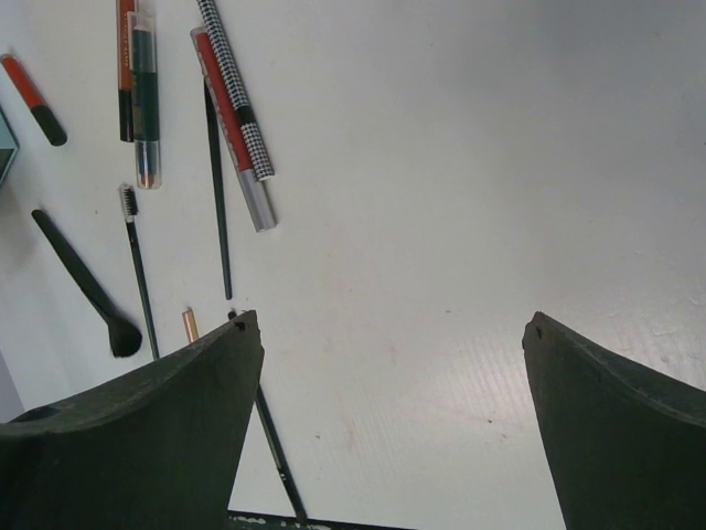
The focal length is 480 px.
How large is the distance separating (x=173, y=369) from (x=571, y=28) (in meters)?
0.191

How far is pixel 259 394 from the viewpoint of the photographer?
0.371 meters

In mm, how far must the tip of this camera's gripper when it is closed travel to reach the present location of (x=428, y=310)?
116

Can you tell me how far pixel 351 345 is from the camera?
0.303 meters

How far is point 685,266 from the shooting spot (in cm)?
17.9

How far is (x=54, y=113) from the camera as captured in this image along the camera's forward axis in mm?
459

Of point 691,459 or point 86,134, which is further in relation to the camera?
point 86,134

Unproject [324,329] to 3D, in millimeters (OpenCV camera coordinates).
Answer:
(-18, 42, 313)

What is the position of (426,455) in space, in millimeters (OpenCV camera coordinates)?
(45, 116, 287)

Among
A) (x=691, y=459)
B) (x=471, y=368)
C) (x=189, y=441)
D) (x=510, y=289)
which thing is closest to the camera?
(x=691, y=459)

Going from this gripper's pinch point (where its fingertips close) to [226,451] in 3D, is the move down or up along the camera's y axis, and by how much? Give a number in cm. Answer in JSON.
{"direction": "down", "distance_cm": 2.9}

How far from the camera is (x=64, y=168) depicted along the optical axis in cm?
47.4

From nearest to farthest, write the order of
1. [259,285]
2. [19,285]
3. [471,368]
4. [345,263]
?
1. [471,368]
2. [345,263]
3. [259,285]
4. [19,285]

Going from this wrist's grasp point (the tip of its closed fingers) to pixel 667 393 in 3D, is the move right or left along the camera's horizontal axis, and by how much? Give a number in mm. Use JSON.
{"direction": "right", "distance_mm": 43}

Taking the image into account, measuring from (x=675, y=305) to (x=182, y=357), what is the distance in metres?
0.187

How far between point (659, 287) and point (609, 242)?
1.07 inches

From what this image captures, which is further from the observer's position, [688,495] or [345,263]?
[345,263]

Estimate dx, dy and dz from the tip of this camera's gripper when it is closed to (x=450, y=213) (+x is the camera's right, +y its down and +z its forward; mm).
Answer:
(37, -43, 90)

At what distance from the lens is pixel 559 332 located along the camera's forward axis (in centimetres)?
11.8

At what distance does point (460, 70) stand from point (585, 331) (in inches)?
5.31

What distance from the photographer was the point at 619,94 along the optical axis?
180 mm

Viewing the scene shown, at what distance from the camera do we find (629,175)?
18.4cm

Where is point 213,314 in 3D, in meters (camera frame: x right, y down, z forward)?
(-0.108, 0.039, 0.385)

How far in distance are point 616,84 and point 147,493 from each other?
20.2cm

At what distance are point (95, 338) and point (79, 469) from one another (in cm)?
51.6

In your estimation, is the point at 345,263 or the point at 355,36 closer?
the point at 355,36

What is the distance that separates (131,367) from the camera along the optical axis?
0.487 m
